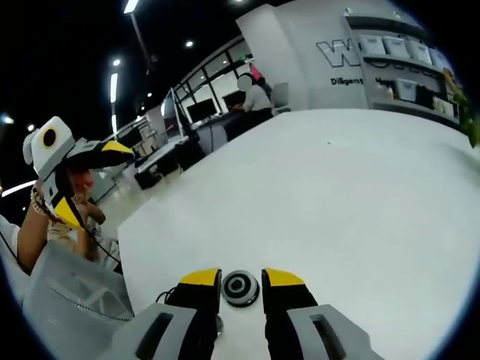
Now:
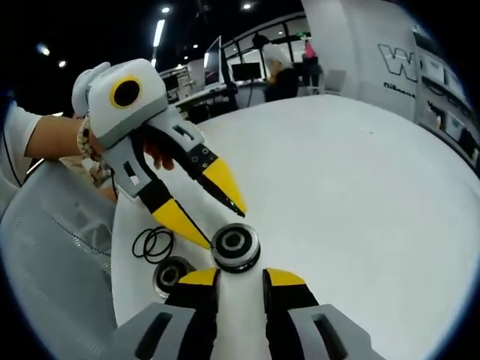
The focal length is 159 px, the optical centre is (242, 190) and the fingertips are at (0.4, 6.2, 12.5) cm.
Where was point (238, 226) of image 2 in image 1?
[238, 273]
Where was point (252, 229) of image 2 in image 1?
[249, 274]
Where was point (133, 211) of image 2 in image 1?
[138, 277]
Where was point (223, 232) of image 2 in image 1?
[228, 279]
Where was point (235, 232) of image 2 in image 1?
[237, 277]
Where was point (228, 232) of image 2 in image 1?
[231, 279]
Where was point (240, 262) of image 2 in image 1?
[244, 300]
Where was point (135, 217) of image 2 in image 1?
[143, 282]
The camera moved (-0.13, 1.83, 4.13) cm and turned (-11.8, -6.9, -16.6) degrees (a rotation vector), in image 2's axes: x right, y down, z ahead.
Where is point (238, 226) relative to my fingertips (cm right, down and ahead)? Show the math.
Same point in image 1: (238, 273)
Lens distortion: small
Corrected for the turn = (238, 273) rotated by (11.8, 6.9, 16.6) degrees = (239, 234)
Disparity in y = 234 − 226 = 8 px, too small to triangulate
Estimated depth ≈ 13.7 cm
Right of the camera = (x − centre x) × depth ÷ focal length = (238 − 242) × 13.7 ÷ 159 = -0.3 cm
Down from the camera = (y − centre y) × depth ÷ focal length = (226 − 190) × 13.7 ÷ 159 = 3.1 cm
From the fingertips = (right, down, depth) − fingertips = (-0.3, 3.1, 13.7) − (0.4, 6.2, 12.5) = (-0.7, -3.1, 1.2) cm
Between the fingers? no
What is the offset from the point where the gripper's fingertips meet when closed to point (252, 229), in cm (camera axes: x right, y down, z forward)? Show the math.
Same point in image 1: (249, 274)
Lens distortion: small
Corrected for the turn = (249, 274) rotated by (11.8, 6.9, 16.6) degrees = (249, 238)
Disparity in y = 238 − 229 = 9 px, too small to triangulate
Estimated depth ≈ 13.3 cm
Right of the camera ≈ 0.9 cm
Down from the camera ≈ 3.4 cm
From the fingertips = (right, down, depth) − fingertips = (0.9, 3.4, 13.3) − (0.4, 6.2, 12.5) = (0.5, -2.8, 0.8) cm
Between the fingers? no
